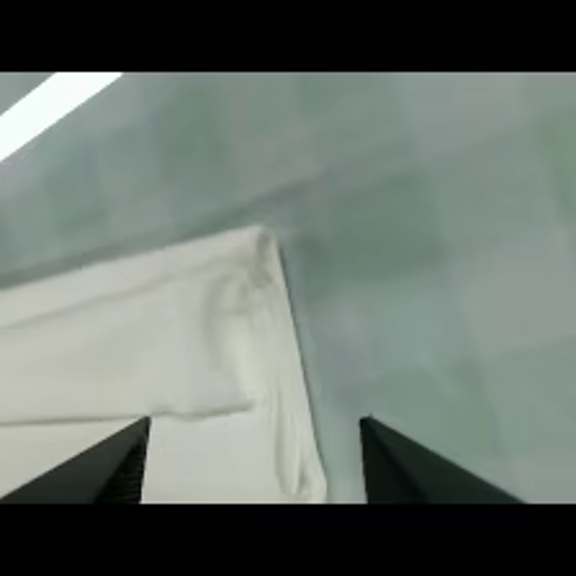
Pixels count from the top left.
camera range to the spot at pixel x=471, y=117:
8.4 inches
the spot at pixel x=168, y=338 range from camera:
11.6 inches
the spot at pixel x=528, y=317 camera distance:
8.1 inches
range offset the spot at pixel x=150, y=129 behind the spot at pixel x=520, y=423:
3.3 inches
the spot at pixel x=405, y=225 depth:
9.0 inches
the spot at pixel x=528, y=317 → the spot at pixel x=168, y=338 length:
6.5 inches
